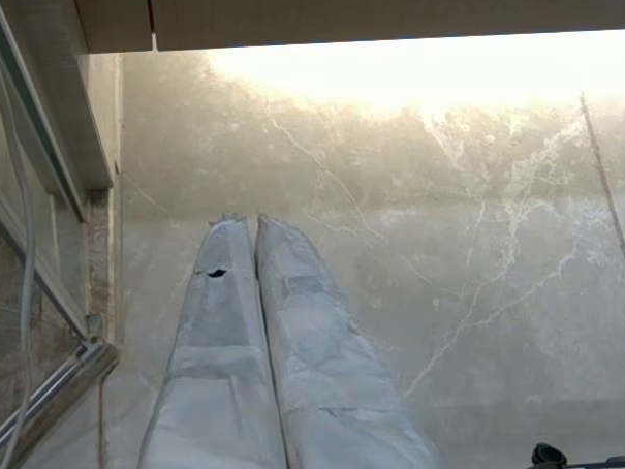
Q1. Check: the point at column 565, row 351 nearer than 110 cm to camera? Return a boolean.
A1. True

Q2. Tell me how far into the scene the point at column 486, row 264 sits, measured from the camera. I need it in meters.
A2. Estimated at 0.776 m.

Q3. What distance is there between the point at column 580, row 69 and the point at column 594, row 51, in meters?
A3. Somewhere around 0.036 m.

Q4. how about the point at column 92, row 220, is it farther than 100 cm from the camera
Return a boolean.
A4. False

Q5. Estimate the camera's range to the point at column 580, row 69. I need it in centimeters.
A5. I'd estimate 90.2 cm.

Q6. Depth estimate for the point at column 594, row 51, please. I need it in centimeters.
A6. It's 91.6 cm away.

